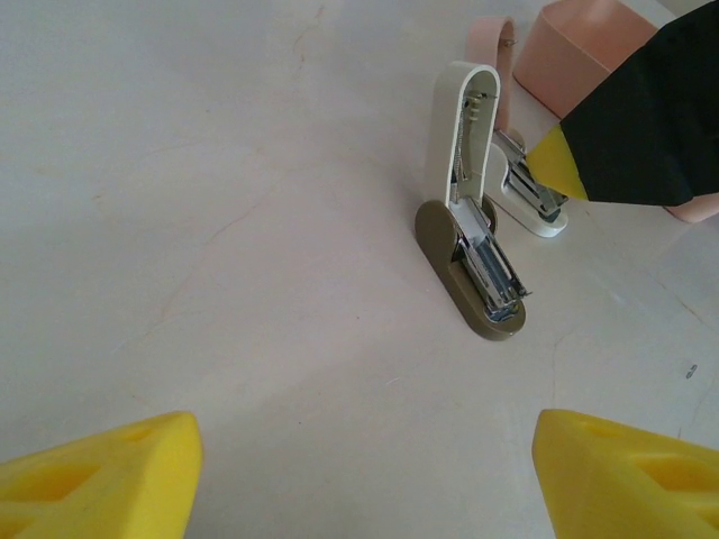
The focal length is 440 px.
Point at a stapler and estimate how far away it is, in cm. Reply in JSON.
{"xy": [455, 224], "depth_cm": 18.5}
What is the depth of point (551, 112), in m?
0.310
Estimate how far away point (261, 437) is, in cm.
13.8
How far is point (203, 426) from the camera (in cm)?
13.5
